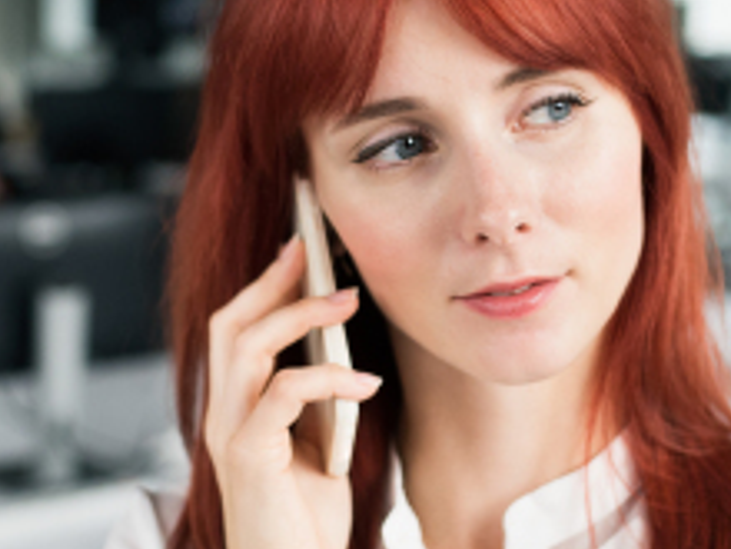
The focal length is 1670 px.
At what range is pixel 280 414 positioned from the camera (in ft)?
4.02

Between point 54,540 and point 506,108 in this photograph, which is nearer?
point 506,108

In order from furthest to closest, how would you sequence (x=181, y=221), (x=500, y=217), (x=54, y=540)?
(x=54, y=540) > (x=181, y=221) > (x=500, y=217)

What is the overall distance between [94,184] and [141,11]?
16.6ft

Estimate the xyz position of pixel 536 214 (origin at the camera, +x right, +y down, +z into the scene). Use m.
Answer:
(0.12, -0.04, 1.20)

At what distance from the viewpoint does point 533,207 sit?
120cm

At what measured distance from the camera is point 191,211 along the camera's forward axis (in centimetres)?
140

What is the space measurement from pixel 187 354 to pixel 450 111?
386 millimetres

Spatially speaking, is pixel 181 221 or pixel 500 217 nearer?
pixel 500 217

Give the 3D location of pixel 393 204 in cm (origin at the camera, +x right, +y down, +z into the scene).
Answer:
(2, -5, 123)

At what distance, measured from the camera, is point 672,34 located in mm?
1307

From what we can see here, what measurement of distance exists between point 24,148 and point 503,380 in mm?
5785

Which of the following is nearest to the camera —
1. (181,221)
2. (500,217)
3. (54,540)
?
(500,217)

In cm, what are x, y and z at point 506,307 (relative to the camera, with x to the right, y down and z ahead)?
(10, 2, 120)

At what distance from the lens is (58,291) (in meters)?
2.90

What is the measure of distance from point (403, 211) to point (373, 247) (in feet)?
0.13

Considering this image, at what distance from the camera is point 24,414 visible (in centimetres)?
305

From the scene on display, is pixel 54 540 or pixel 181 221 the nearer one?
pixel 181 221

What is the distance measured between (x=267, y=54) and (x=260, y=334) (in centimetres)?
21

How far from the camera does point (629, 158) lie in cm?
126

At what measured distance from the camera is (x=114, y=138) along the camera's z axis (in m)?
5.77

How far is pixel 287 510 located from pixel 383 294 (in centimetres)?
18

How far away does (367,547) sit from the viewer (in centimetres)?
139
